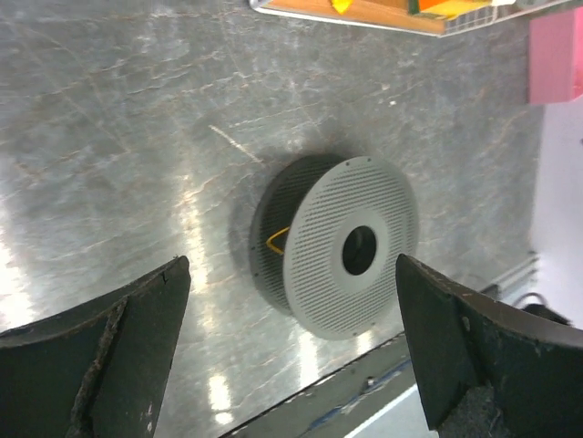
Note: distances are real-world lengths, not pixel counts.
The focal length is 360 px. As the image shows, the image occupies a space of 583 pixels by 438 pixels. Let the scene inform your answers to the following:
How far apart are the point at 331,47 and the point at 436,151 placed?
0.808 feet

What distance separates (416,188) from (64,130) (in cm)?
44.0

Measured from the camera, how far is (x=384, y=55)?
44.3 cm

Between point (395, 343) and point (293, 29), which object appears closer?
point (293, 29)

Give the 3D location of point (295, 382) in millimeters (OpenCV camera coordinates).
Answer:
(-2, 206, 450)

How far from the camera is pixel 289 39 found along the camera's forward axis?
14.13 inches

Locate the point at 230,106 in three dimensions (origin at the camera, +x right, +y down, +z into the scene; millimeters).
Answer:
(-63, -106, 335)

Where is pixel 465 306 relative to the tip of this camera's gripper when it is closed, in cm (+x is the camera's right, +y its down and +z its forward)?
(4.5, 0.3, -5.8)

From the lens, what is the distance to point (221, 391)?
386 mm

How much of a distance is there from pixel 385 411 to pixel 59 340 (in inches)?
24.35

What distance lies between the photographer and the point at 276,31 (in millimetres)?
349

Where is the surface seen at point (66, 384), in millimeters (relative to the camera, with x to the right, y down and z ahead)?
(-45, 32, 69)

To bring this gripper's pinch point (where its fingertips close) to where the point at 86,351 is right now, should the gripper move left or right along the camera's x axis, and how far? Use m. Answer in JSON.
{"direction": "left", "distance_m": 0.043}

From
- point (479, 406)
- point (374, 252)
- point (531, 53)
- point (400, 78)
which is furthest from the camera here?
point (531, 53)

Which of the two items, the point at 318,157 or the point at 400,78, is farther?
the point at 400,78

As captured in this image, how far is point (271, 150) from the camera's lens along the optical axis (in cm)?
37.0

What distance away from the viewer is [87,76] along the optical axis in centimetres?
26.4

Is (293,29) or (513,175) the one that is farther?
(513,175)

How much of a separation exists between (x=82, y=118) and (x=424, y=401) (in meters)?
0.287

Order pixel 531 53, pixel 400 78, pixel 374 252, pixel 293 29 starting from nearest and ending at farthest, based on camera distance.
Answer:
pixel 293 29, pixel 374 252, pixel 400 78, pixel 531 53

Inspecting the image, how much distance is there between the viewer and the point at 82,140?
0.269 meters

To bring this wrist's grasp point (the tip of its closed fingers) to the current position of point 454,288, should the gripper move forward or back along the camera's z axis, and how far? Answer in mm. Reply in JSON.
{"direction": "back", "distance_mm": 44}

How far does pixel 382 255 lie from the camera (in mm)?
403

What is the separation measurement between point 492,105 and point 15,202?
2.233 feet

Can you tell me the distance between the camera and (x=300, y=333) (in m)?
0.439

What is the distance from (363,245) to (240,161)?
0.160 metres

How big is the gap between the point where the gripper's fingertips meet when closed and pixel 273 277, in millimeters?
254
